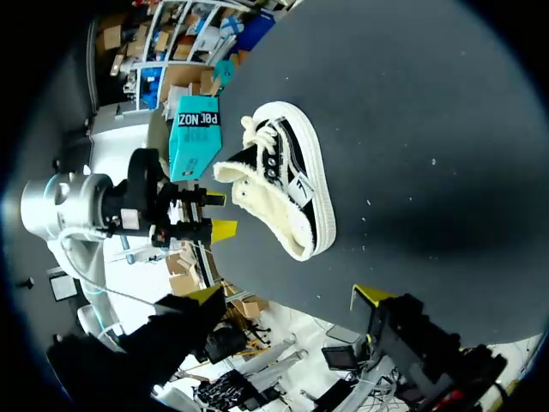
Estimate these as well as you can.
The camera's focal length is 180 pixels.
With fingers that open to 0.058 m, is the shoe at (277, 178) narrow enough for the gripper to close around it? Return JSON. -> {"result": false}
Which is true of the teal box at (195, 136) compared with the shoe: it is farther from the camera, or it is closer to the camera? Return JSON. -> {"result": "farther"}
